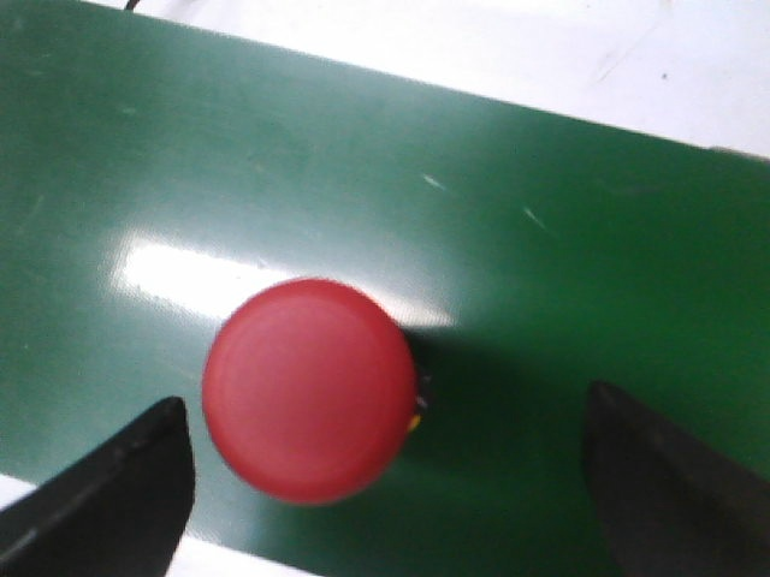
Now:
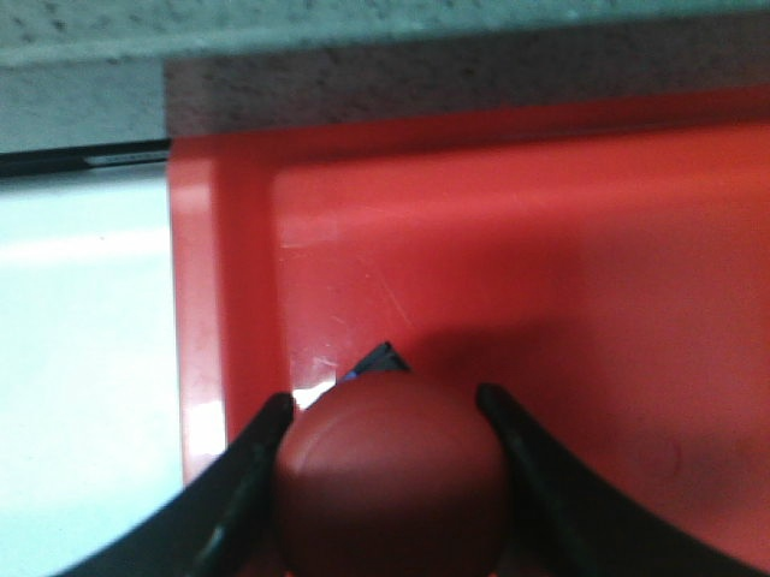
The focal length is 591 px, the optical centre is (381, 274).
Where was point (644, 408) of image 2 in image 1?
out of view
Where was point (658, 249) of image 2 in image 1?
out of view
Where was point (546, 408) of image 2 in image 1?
out of view
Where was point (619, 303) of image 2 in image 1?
out of view
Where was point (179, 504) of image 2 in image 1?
on the gripper
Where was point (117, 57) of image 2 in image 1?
out of view
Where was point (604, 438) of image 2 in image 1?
out of view
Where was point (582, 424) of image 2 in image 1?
out of view
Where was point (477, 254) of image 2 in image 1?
out of view
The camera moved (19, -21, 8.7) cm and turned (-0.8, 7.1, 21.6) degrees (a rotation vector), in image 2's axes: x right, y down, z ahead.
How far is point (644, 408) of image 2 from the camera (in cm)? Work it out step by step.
Match in image 1: out of view, so can't triangulate
Depth by eye ≈ 18.4 cm
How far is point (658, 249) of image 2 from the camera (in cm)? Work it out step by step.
Match in image 1: out of view, so can't triangulate
Depth by eye ≈ 19.1 cm
